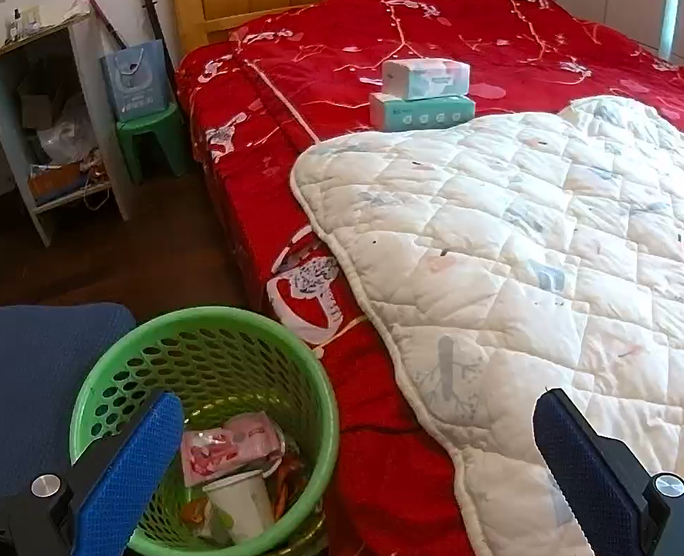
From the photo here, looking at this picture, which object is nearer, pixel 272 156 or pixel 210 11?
pixel 272 156

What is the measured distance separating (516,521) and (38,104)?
170.4 cm

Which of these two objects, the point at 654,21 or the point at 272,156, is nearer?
the point at 272,156

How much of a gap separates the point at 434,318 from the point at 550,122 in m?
0.500

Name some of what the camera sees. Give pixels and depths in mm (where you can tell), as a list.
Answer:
- white paper cup (238, 503): 419 mm
- pink wrapper (229, 441): 513 mm
- red cover (462, 24): 1359 mm
- green mesh trash basket (143, 349)

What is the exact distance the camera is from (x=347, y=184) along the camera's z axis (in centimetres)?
51.0

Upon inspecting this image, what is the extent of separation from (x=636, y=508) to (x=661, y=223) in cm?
50.0

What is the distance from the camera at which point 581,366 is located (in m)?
0.274

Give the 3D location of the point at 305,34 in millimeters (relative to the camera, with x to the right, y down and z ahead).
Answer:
(-124, -781, 1246)

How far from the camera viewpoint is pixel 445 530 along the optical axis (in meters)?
0.251

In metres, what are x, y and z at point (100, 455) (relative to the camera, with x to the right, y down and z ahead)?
(-0.053, 0.039, 0.080)

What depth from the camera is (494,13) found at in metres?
1.416

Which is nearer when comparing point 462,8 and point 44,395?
point 44,395

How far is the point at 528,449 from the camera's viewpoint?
0.787 ft

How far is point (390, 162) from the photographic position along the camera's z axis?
1.715 feet

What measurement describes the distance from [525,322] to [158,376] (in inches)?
15.75

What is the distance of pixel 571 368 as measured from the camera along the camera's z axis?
0.901 ft

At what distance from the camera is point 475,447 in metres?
0.270
